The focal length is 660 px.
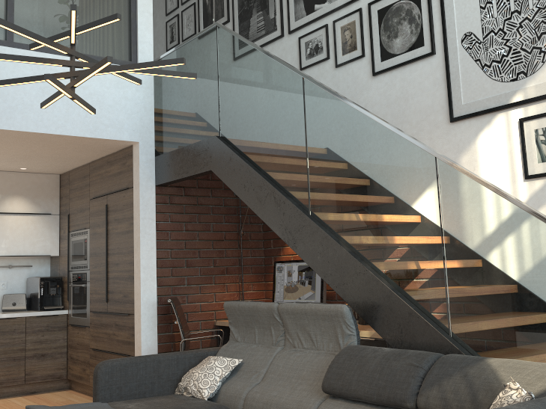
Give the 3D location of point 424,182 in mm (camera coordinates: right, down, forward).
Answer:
(816, -119, 3622)

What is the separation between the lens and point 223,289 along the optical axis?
20.9 ft

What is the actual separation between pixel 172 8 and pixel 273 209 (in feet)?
15.6

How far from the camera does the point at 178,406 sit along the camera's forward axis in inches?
157

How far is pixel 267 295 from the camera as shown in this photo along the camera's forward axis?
21.8 feet

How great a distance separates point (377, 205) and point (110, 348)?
139 inches

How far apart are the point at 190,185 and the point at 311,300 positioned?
1575 mm

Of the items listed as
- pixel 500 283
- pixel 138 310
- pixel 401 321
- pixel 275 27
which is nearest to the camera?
pixel 500 283

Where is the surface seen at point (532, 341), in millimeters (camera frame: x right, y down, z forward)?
(1178, 622, 3108)

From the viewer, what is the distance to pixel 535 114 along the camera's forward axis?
438 cm

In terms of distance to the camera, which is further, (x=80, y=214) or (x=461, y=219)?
(x=80, y=214)

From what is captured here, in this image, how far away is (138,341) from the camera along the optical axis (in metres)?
5.86

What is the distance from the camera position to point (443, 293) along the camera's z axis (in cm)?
350

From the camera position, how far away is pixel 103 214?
6575mm

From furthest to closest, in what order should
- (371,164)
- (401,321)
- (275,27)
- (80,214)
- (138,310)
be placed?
(80,214) > (275,27) > (138,310) > (371,164) > (401,321)

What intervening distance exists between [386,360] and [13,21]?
412cm

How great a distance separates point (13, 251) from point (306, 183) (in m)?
4.23

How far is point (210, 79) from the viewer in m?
5.43

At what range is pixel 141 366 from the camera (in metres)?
4.39

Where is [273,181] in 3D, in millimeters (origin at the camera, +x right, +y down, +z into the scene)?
(4, -165, 4692)

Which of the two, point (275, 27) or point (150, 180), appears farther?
point (275, 27)

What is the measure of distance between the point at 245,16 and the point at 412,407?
5.02 meters

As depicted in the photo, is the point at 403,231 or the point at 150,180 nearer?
the point at 403,231
